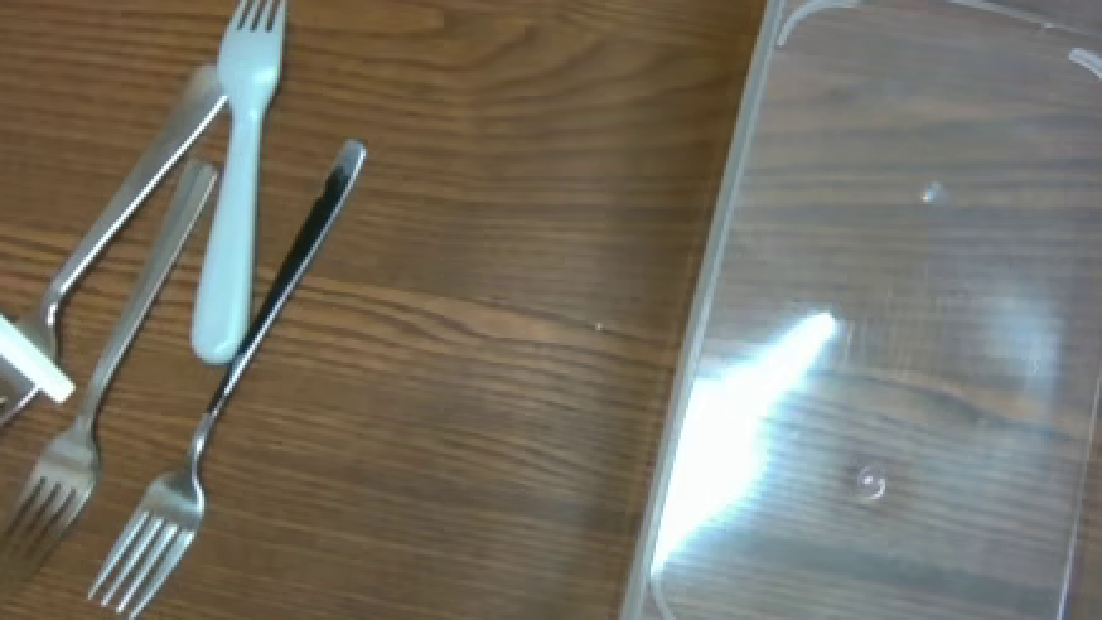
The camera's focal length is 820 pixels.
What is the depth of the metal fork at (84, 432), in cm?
31.6
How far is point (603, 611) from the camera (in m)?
0.31
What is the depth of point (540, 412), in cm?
31.7
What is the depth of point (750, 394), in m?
0.32
